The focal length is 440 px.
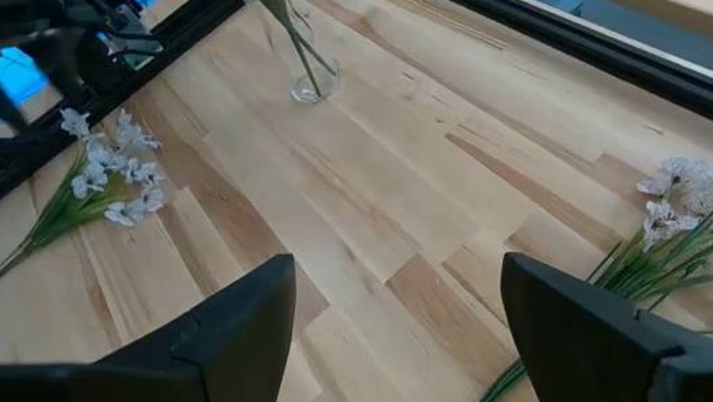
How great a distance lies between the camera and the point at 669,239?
11.51 inches

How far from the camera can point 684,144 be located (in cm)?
34.0

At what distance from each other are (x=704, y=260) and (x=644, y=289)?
4.0 centimetres

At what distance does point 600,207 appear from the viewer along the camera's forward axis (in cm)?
33.8

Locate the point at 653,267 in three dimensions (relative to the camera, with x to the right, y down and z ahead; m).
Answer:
(0.196, 0.044, 0.289)

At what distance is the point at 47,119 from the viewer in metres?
0.631

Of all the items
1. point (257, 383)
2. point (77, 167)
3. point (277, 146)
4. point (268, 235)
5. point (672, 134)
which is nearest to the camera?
point (257, 383)

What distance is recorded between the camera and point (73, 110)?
1.939ft

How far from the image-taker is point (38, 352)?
1.480 feet

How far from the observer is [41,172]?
606 mm

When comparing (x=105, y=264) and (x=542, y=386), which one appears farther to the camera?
(x=105, y=264)

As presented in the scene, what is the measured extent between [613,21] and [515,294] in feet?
1.665

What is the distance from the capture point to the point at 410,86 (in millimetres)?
464

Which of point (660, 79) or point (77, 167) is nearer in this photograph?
point (660, 79)

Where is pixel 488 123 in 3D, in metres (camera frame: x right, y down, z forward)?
(0.122, -0.071, 0.410)

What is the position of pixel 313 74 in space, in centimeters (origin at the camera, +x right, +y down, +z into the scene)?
(-4.7, -13.8, 48.7)

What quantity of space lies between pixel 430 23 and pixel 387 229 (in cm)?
25.8

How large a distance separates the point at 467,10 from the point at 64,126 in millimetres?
532

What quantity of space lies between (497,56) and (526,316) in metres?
0.406

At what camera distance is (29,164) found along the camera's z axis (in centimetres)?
60.5

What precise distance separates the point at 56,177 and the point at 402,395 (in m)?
0.536

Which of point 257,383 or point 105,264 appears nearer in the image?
point 257,383

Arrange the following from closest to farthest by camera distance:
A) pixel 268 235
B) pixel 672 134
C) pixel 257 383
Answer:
pixel 257 383
pixel 672 134
pixel 268 235
